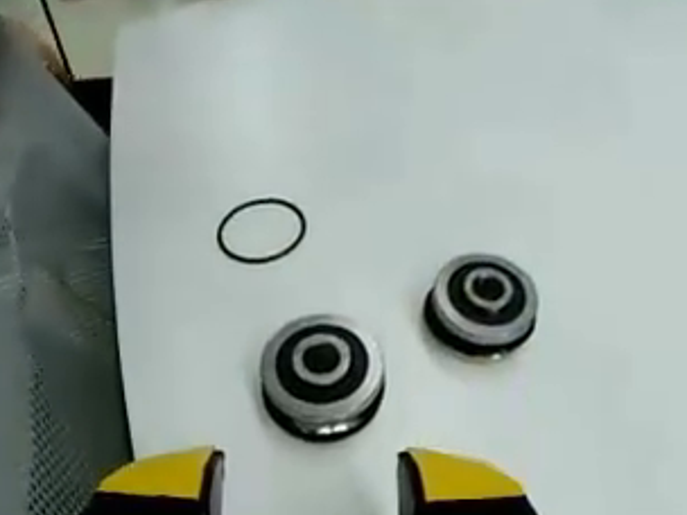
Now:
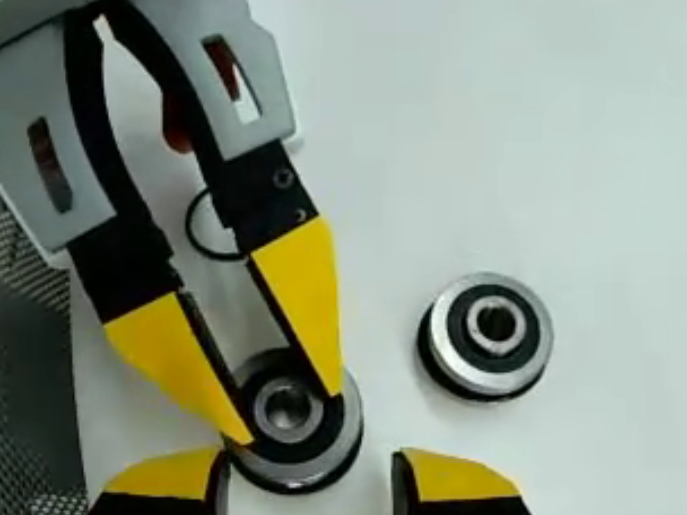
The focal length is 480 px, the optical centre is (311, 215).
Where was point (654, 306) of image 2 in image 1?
[629, 278]
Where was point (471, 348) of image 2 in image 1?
[468, 307]
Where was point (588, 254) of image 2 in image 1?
[565, 241]
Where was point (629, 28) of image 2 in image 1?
[594, 61]
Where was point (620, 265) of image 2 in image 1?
[594, 248]
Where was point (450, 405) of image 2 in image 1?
[452, 358]
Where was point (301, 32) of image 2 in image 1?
[303, 83]
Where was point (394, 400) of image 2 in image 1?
[406, 364]
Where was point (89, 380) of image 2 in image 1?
[129, 366]
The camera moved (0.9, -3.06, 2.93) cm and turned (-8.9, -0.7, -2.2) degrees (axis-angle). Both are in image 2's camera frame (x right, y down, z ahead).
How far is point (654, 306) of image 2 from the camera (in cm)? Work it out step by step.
Same point in image 1: (629, 278)
Lens distortion: too large to triangulate
Depth ≈ 15.6 cm
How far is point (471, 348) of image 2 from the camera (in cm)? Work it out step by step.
Same point in image 1: (468, 307)
Lens distortion: too large to triangulate
Depth ≈ 13.7 cm
